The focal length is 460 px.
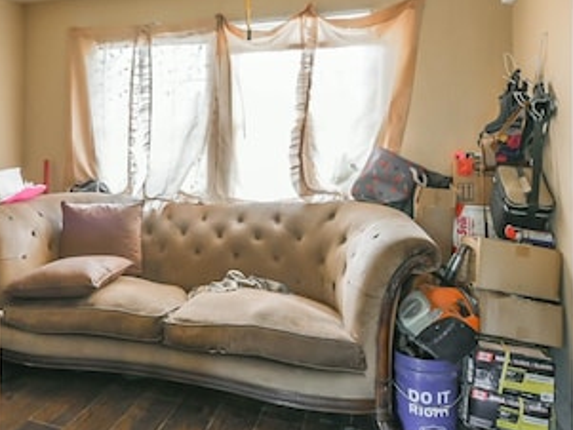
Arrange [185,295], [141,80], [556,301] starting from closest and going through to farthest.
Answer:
[556,301] → [185,295] → [141,80]

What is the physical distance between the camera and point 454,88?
2967 mm

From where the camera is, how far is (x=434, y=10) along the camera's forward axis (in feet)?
9.56

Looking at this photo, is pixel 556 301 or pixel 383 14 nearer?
pixel 556 301

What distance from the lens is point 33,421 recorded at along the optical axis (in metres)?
2.05

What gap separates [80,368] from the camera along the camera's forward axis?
7.66 feet

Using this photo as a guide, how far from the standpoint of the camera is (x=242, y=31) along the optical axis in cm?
303

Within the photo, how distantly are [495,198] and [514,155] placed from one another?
225mm

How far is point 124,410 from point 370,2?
273 centimetres

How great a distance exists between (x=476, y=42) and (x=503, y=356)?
1.75 m

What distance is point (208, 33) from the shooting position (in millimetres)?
3073

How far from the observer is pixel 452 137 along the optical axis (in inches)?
118

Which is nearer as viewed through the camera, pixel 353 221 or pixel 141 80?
pixel 353 221

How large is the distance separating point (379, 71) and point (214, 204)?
4.38 ft

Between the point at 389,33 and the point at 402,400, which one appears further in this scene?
the point at 389,33

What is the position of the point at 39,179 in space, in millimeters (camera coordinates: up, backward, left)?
(287, -3562, 2109)

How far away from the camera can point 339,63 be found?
118 inches

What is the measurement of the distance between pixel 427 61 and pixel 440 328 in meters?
1.61

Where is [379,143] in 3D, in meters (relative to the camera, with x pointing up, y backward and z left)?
(0.46, -2.99, -0.53)

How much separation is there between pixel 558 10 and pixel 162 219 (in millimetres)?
2286

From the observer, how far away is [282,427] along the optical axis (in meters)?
2.29

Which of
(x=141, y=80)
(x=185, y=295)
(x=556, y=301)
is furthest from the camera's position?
(x=141, y=80)

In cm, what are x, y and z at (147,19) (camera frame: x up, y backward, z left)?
(149, -319, 106)
